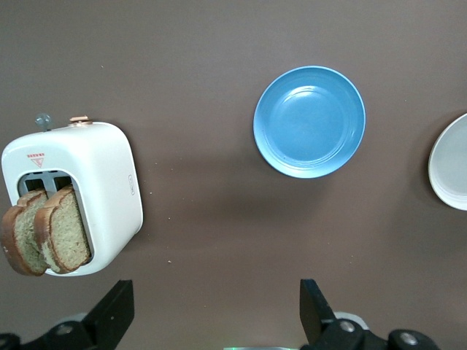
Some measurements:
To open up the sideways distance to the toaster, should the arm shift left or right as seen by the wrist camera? Right
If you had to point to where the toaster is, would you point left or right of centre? Left
